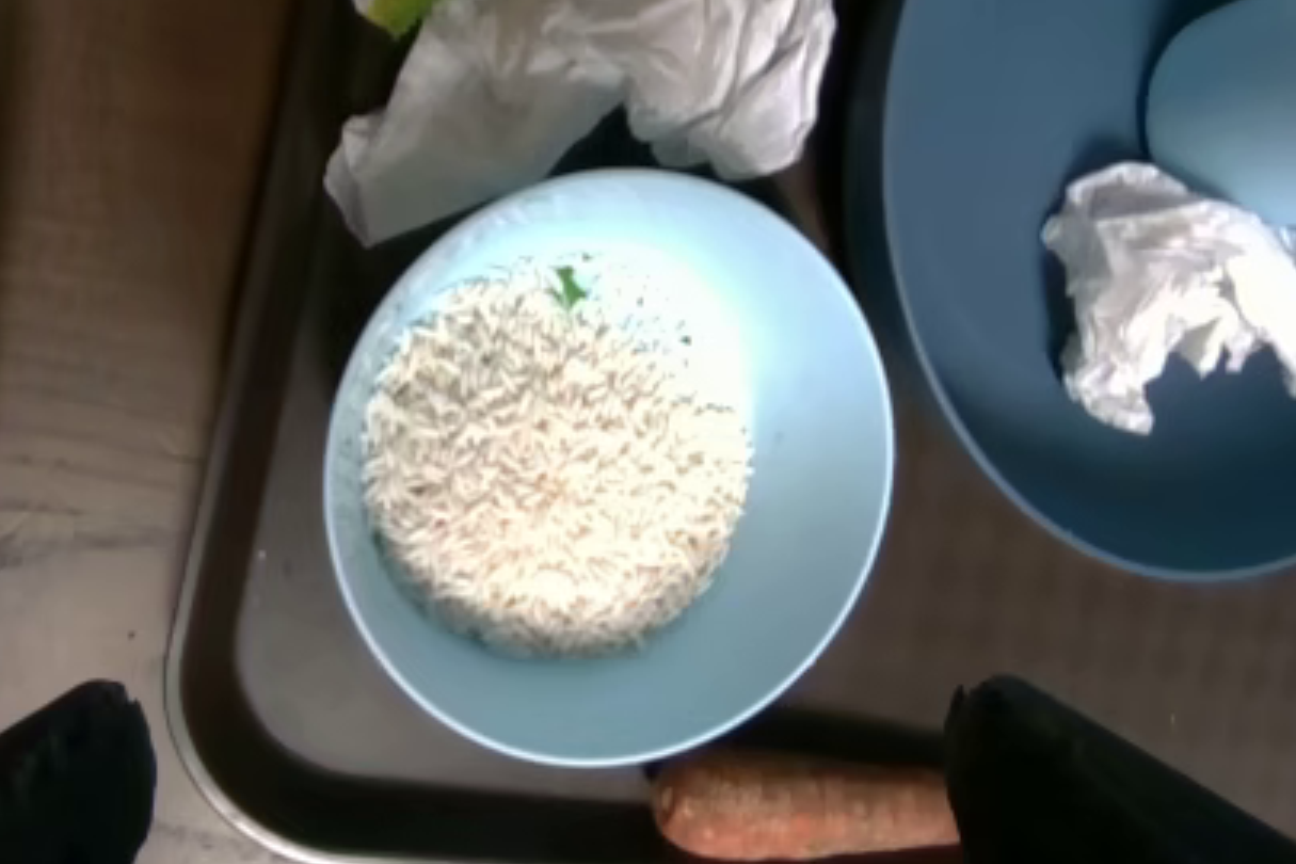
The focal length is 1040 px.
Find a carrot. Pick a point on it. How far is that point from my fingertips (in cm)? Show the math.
Where the fingertips would meet: pixel (532, 735), depth: about 9.5 cm
Carrot: pixel (750, 808), depth: about 24.7 cm
Forward = object depth - fingertip depth = 24.7 - 9.5 = 15.2 cm
Right of the fingertips: about 5.0 cm
Down from the fingertips: about 7.1 cm
Straight-line distance = sqrt(forward^2 + right^2 + down^2) = sqrt(15.2^2 + 5.0^2 + 7.1^2) = 17.5 cm
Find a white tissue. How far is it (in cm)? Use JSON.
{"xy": [1198, 283], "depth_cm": 25.4}
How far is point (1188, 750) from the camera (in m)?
0.317
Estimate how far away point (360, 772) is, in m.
0.244
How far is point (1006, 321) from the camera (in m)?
0.281
